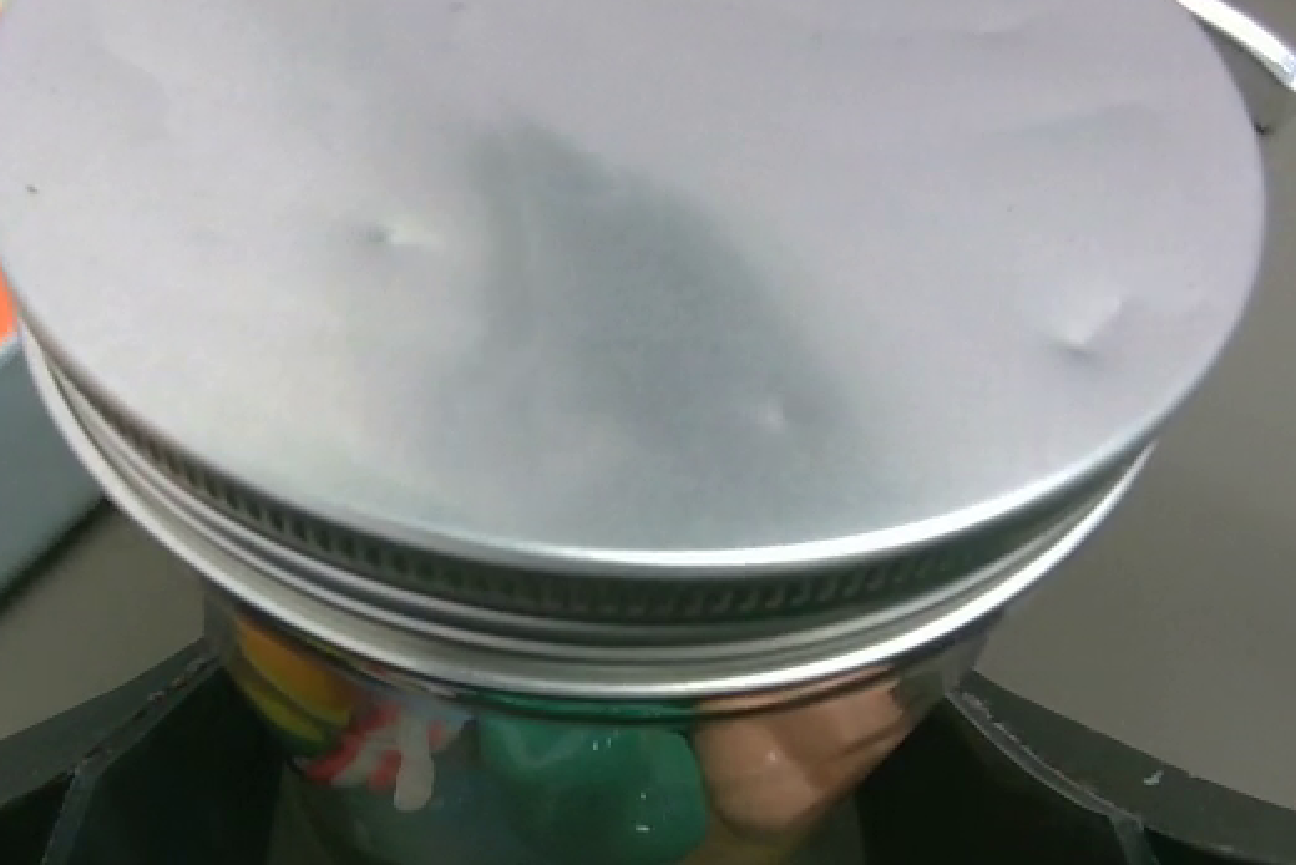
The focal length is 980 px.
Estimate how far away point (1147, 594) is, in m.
0.133
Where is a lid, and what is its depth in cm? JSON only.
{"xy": [664, 267], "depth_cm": 6.1}
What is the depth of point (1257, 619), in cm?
13.1
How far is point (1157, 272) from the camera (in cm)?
6.1
